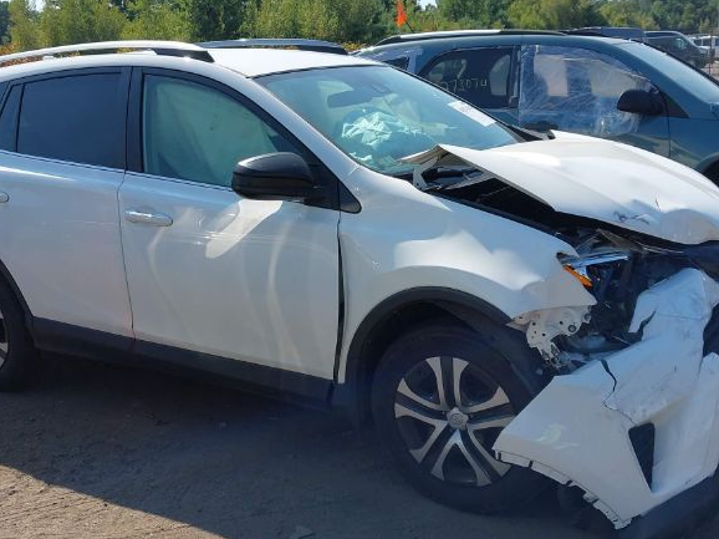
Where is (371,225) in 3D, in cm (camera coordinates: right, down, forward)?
(5, -17, 377)

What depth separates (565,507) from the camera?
338 centimetres

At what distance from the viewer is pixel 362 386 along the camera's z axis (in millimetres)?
3891

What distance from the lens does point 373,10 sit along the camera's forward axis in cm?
4037

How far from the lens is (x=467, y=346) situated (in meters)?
3.52

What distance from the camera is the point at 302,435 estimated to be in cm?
459

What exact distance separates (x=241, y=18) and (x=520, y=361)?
93.6ft

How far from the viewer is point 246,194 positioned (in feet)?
12.6

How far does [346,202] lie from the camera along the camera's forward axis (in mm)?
3846

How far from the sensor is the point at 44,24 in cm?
3237

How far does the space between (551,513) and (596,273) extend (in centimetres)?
95

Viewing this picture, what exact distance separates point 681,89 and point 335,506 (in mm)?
4706

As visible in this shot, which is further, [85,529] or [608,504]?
[85,529]

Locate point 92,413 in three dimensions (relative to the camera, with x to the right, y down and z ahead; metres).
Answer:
(-1.43, 0.77, 5.05)

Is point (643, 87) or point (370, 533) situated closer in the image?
point (370, 533)

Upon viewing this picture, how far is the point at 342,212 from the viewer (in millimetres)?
3842

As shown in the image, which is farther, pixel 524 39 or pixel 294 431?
pixel 524 39

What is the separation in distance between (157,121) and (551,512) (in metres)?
2.50

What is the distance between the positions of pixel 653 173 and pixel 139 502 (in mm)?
2623

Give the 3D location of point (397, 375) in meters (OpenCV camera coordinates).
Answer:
(0.15, 0.41, 3.72)

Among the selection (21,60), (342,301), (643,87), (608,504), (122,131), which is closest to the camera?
(608,504)

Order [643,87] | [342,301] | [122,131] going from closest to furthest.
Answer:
[342,301] → [122,131] → [643,87]

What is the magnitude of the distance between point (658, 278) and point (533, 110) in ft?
13.3
